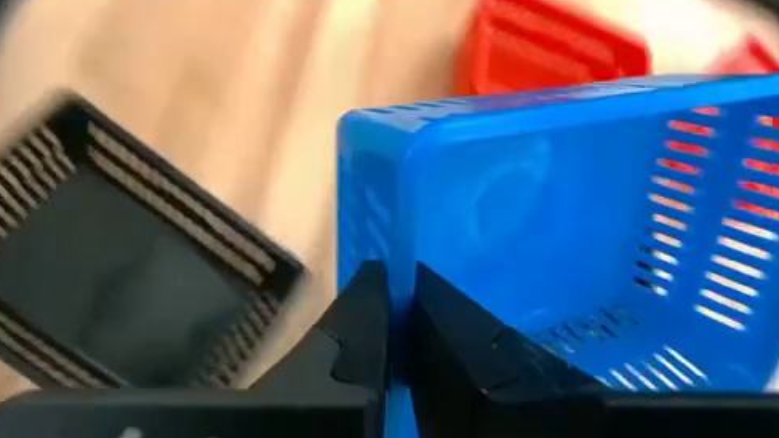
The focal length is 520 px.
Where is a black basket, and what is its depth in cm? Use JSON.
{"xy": [83, 261], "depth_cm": 28.2}
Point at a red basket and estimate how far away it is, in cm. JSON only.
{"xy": [538, 45], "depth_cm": 41.6}
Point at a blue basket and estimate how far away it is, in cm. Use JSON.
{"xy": [616, 205], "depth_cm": 18.6}
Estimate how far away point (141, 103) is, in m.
0.323
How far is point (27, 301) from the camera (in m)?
0.268
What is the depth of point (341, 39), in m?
0.389
